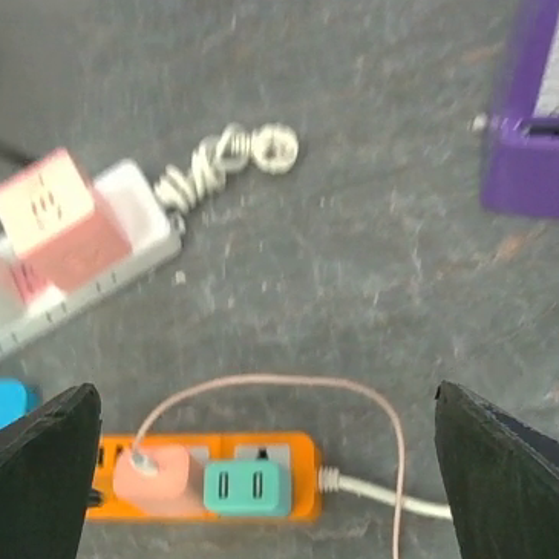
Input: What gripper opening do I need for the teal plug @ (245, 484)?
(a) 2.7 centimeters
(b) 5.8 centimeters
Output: (a) 2.7 centimeters
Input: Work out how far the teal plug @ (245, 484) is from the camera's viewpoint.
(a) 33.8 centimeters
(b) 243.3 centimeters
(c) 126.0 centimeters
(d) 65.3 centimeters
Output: (a) 33.8 centimeters
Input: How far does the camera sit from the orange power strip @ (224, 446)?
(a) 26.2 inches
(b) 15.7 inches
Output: (b) 15.7 inches
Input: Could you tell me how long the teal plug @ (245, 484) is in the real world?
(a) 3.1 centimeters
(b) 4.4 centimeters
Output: (b) 4.4 centimeters
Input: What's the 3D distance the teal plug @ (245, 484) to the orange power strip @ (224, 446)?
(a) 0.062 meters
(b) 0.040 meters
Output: (a) 0.062 meters
